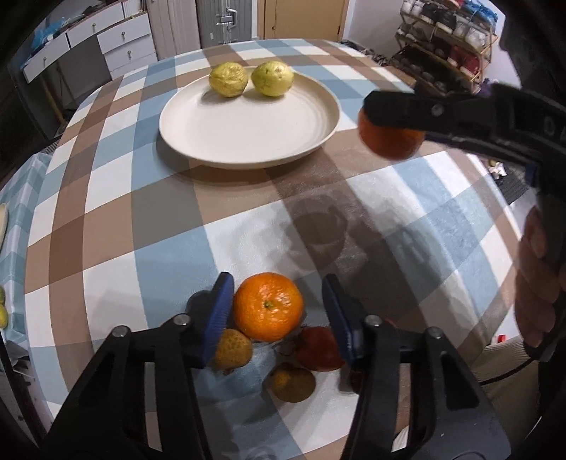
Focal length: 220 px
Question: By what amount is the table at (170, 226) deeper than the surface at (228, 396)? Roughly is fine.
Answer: 6 centimeters

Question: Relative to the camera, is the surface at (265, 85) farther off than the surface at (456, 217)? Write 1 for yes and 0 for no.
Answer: 1

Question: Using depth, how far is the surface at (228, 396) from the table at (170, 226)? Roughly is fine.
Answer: 14 centimeters

